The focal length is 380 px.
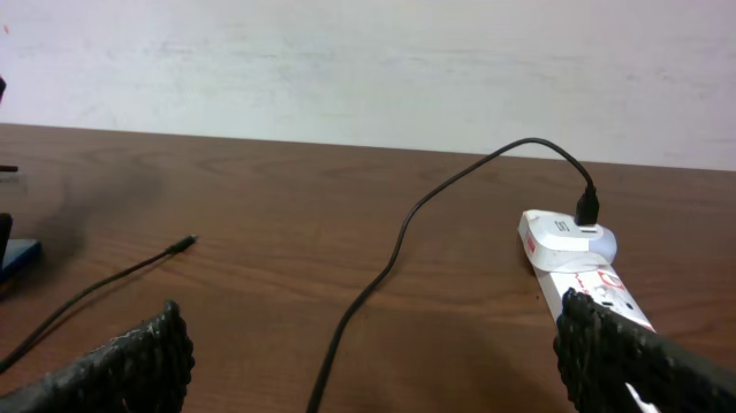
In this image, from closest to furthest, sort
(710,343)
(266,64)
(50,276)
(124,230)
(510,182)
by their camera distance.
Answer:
1. (710,343)
2. (50,276)
3. (124,230)
4. (510,182)
5. (266,64)

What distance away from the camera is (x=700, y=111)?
21.05 inches

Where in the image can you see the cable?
(362,297)

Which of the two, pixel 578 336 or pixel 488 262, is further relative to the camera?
pixel 488 262

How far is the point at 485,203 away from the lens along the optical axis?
47.5 centimetres

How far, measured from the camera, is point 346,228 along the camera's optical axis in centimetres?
42.3

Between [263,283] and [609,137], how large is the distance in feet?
1.801

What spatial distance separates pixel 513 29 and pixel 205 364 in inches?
21.37

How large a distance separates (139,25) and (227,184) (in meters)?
0.306

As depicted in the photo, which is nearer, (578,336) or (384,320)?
(578,336)

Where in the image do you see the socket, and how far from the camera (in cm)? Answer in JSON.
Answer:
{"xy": [576, 258], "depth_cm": 31.4}

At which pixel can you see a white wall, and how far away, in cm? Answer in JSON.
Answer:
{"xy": [369, 56], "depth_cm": 55.5}

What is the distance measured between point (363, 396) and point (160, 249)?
266 millimetres

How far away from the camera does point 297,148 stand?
0.615 meters

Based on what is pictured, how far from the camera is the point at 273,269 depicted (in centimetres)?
36.2

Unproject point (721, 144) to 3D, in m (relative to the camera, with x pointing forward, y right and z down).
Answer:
(0.553, 0.525, -0.092)

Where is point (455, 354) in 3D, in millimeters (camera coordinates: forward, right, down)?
(283, 66, 112)

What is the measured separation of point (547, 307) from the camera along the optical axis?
12.77 inches

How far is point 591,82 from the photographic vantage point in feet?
1.759

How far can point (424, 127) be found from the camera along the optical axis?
1.971 ft
